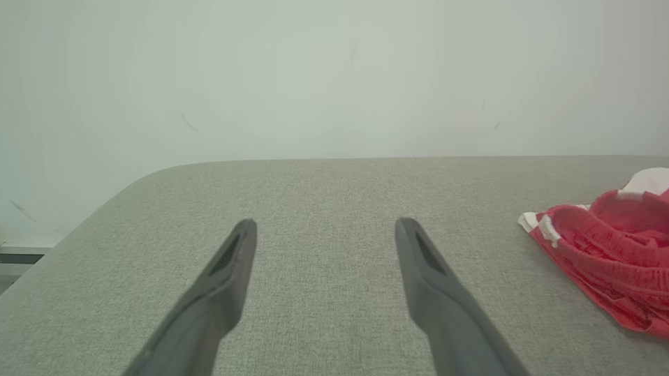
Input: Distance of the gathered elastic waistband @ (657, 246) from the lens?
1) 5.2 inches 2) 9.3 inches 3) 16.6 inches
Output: 2
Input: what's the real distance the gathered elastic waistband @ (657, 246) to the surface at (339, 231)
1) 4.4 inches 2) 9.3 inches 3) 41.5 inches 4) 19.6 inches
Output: 2
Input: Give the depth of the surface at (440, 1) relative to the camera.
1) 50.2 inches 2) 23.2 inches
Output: 2
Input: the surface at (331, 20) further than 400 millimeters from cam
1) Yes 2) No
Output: 1
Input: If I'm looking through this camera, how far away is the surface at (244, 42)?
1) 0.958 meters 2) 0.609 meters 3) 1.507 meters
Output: 2
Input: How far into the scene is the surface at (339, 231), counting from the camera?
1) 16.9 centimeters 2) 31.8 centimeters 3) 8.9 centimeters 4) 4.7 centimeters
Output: 2
